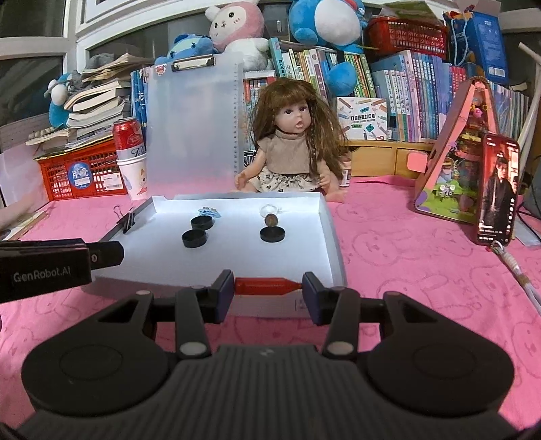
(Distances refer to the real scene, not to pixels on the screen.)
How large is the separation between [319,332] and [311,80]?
21.22 inches

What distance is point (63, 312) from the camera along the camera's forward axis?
0.207 m

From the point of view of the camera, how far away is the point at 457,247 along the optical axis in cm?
28.6

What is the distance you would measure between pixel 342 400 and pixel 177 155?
536mm

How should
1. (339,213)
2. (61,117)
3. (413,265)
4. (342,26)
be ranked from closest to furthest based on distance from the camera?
1. (413,265)
2. (339,213)
3. (342,26)
4. (61,117)

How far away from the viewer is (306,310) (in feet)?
0.681

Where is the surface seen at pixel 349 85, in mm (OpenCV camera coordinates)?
(178, -282, 475)

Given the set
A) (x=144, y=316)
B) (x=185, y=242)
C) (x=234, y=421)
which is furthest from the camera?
(x=185, y=242)

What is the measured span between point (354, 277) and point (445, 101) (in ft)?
1.840

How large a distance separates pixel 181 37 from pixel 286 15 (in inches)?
12.40

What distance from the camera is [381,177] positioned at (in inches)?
20.83

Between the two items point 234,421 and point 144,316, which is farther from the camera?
point 144,316

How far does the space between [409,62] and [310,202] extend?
1.447 feet

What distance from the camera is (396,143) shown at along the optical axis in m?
0.509

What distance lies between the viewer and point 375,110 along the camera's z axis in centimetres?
49.5

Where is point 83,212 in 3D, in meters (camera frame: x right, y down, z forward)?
(-0.433, -0.007, 0.480)

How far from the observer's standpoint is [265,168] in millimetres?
513

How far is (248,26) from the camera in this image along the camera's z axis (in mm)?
503

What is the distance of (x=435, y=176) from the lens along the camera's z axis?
0.348 metres

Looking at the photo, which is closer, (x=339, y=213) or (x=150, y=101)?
(x=339, y=213)

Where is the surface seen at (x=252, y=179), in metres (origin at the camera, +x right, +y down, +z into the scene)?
(-0.030, -0.070, 0.496)

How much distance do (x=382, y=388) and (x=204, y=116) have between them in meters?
0.537

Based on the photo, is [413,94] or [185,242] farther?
[413,94]
